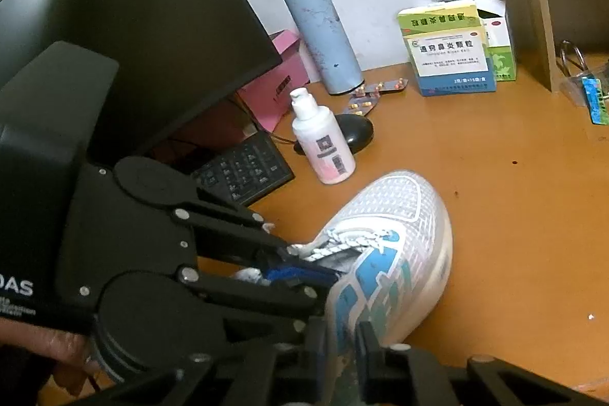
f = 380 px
<question>In a depth map from this camera where larger values mean farther, would the shoe at 388,240 have a larger value than the white pump bottle at 316,130?</question>
<answer>no</answer>
<question>Which fits the blank to make this true, closer to or farther from: 'the shoe at 388,240 is ___ the camera than the white pump bottle at 316,130'?</question>
<answer>closer to</answer>
